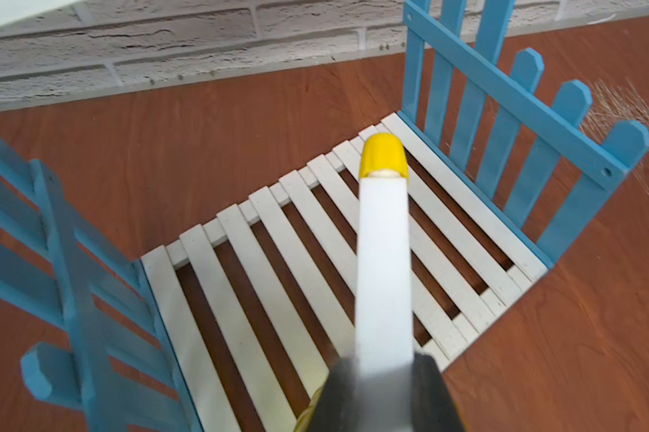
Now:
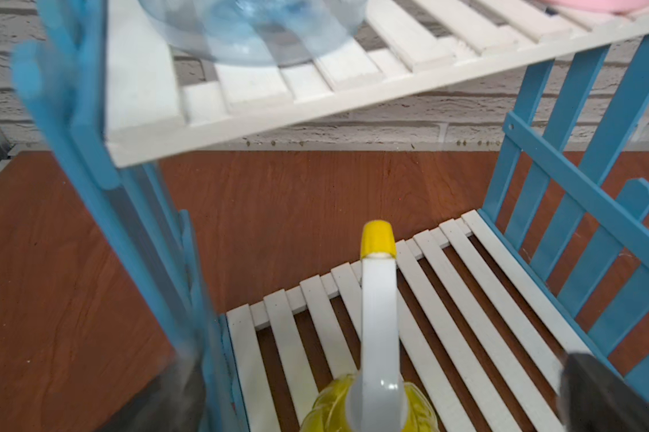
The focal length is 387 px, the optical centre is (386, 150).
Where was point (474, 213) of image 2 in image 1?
[394, 116]
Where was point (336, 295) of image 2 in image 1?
[257, 221]
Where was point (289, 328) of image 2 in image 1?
[209, 261]
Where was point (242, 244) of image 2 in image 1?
[154, 187]
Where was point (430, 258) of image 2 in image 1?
[351, 168]
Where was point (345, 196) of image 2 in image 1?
[262, 121]
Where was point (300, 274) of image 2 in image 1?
[218, 206]
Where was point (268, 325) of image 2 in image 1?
[187, 261]
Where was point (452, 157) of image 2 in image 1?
[372, 63]
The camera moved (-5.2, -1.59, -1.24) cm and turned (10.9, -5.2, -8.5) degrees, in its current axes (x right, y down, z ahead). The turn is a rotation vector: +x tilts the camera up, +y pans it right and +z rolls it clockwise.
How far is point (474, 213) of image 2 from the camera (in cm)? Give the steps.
In image 1: (394, 116)
Lens distortion: small
Corrected for the turn = (394, 116) rotated by (-10.9, 5.2, 8.5) degrees = (429, 194)
Disparity in x = 429 - 474 = -45 px
Pixels from centre = 429 - 386 = 43 px
Depth = (focal length × move right - pixels from centre × move ahead) / disparity = (387 × (-5.2) - 43 × (-1.24)) / (-45) = (-2012.4 - (-53.32)) / (-45) = -1959.08 / (-45) = 43.5 cm
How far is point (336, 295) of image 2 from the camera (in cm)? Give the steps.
In image 1: (257, 221)
Lens distortion: small, but non-square pixels can throw off triangulation
Estimated depth ≈ 36.9 cm
